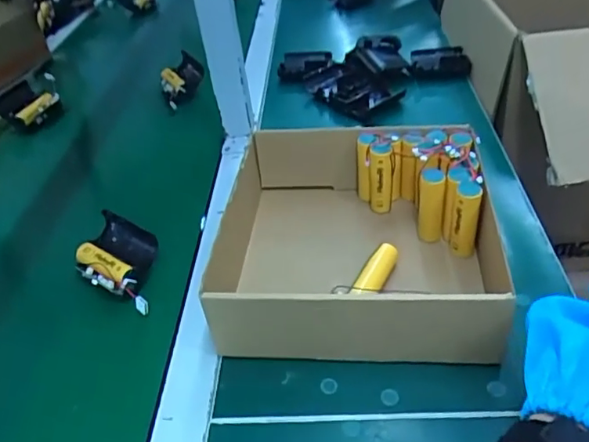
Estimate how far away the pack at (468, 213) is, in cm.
49.4
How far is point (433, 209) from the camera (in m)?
0.50
